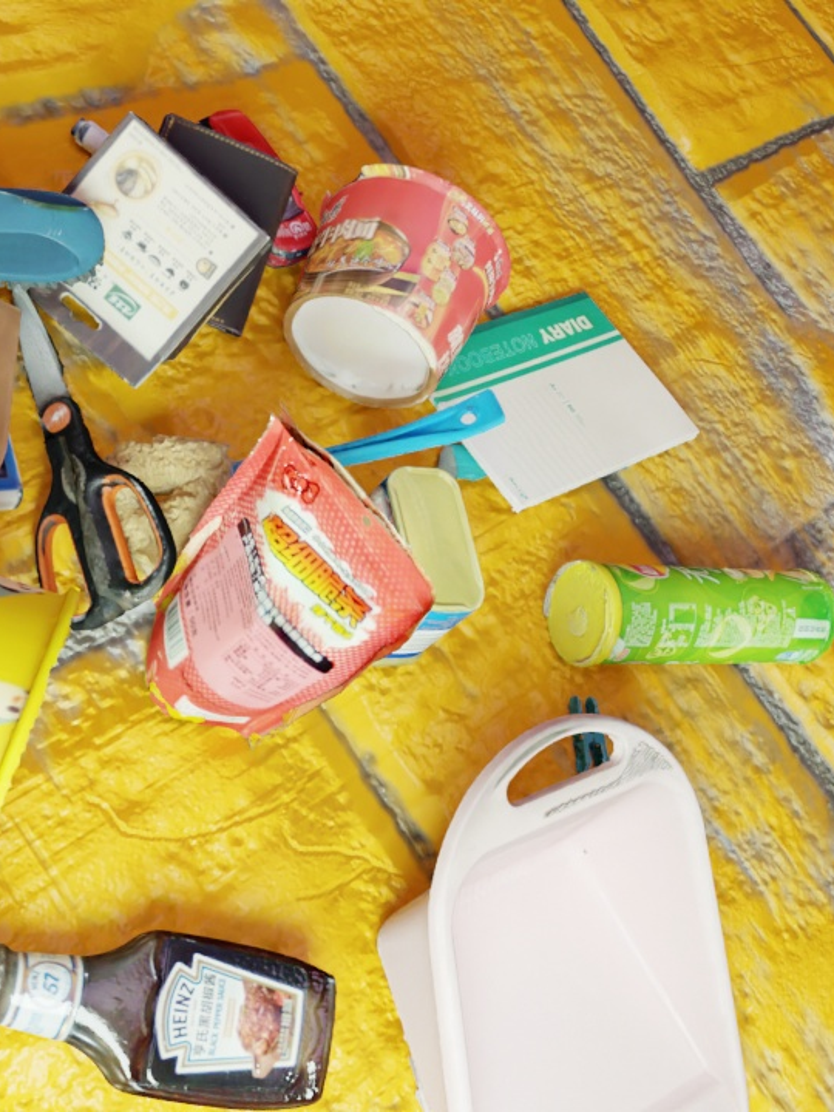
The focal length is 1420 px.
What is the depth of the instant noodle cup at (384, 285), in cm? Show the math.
Opposite edges: (458, 186), (319, 382)
Physical size ~ 16.0 cm
Apparent size = sqrt((458 - 319)**2 + (382 - 186)**2) = 240 px
Distance from the camera = focal length * physical size / apparent size = 1420 * 16.0 / 240 = 94.7 cm
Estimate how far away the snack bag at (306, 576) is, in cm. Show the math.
Opposite edges: (348, 471), (176, 718)
Physical size ~ 15.7 cm
Apparent size = sqrt((348 - 176)**2 + (718 - 471)**2) = 301 px
Distance from the camera = focal length * physical size / apparent size = 1420 * 15.7 / 301 = 74.1 cm
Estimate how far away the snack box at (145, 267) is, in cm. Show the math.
Opposite edges: (251, 149), (90, 354)
Physical size ~ 16.1 cm
Apparent size = sqrt((251 - 90)**2 + (354 - 149)**2) = 261 px
Distance from the camera = focal length * physical size / apparent size = 1420 * 16.1 / 261 = 87.6 cm
